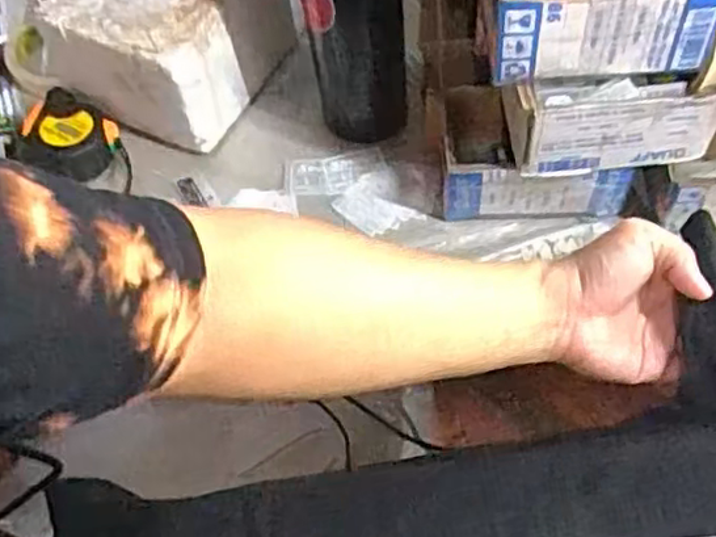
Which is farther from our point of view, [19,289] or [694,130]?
[694,130]

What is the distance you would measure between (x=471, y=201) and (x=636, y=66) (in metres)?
0.175

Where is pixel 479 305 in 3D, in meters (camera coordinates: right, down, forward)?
(0.069, 0.021, 0.454)

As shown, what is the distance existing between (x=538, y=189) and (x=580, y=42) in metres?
0.158

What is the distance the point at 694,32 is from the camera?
53.2cm

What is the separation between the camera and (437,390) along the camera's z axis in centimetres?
114.3

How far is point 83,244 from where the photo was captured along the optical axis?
307mm

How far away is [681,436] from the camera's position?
45.0cm

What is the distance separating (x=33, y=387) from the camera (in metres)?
0.296

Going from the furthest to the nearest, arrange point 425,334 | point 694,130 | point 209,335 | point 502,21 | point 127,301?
point 694,130
point 502,21
point 425,334
point 209,335
point 127,301

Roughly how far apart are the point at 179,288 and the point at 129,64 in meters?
0.411

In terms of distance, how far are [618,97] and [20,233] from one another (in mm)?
420

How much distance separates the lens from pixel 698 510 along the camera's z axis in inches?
17.05

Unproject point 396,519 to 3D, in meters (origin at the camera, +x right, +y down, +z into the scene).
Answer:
(0.022, 0.143, 0.453)

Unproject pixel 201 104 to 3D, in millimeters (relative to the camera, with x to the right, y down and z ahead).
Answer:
(-132, -139, 721)

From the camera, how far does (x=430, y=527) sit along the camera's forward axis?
44.8cm

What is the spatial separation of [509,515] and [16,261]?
29.1 cm

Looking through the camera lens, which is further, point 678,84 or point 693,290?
point 678,84

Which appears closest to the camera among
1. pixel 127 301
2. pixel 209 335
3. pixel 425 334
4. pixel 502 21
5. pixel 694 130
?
pixel 127 301

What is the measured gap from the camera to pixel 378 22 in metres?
0.785

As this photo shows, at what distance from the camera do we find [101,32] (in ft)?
2.266

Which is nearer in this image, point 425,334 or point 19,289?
point 19,289

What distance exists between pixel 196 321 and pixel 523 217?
1.316ft
